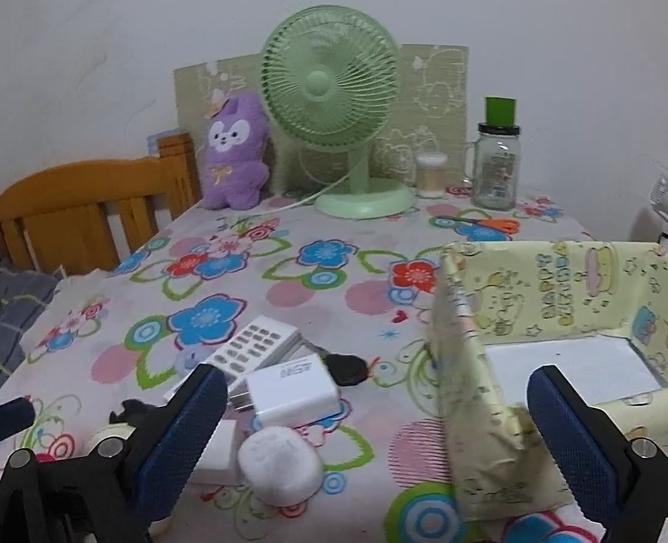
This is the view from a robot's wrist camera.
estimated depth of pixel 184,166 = 70.9 cm
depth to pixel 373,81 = 43.7 cm
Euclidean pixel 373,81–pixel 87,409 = 48.5 cm
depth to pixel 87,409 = 25.1 cm
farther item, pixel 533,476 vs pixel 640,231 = pixel 640,231
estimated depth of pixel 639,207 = 64.0 cm
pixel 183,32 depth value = 61.2 cm
